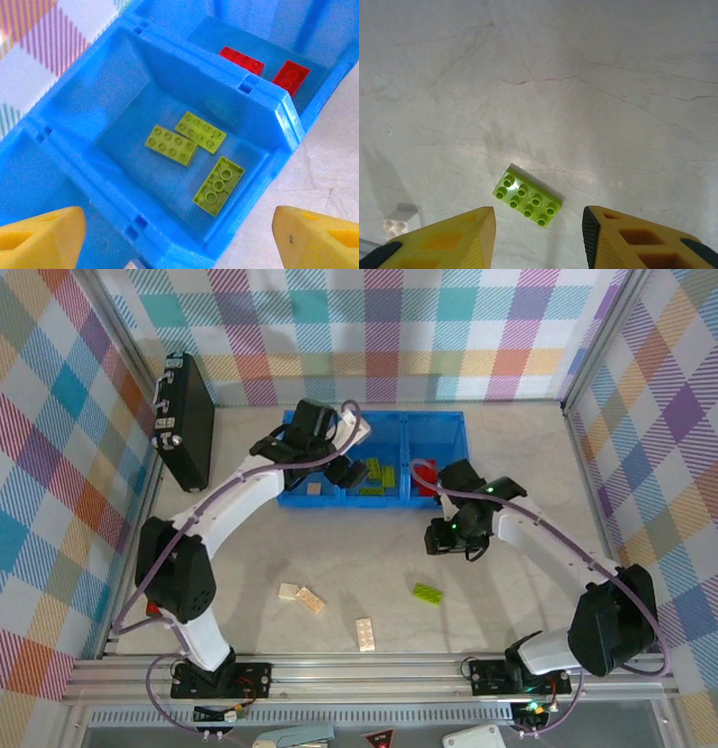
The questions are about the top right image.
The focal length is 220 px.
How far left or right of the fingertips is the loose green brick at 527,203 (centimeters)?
left by 1.0 centimetres

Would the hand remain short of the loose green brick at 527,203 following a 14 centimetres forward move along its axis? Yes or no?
no

